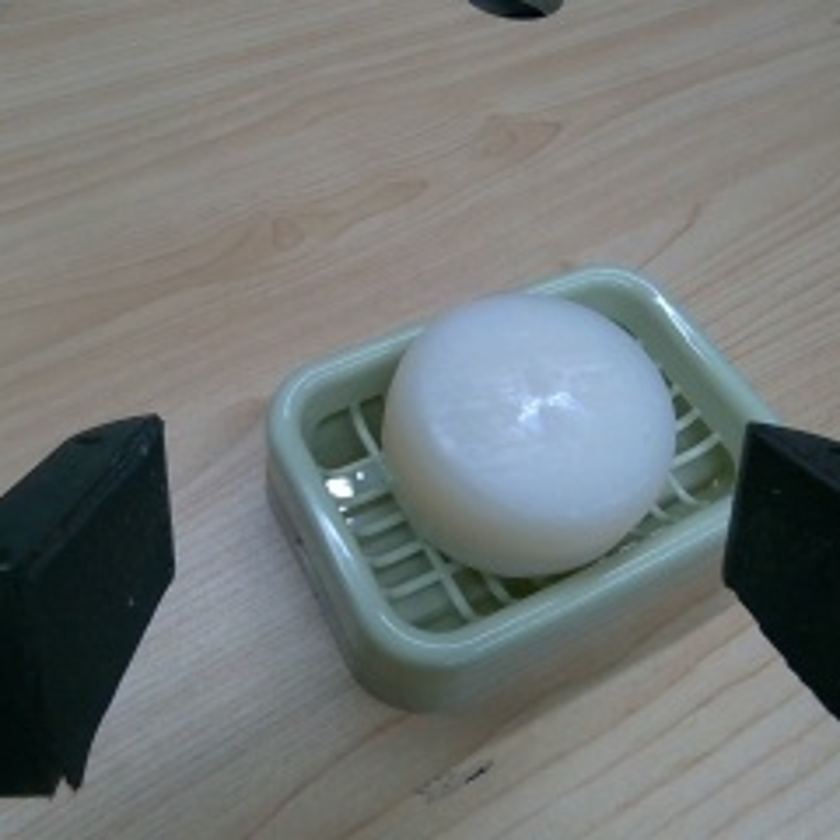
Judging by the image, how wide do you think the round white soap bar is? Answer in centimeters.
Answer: 6.5 cm
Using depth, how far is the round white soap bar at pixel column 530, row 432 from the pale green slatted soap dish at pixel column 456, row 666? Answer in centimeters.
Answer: 5.2 cm
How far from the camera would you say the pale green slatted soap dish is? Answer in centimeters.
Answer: 15.9 cm
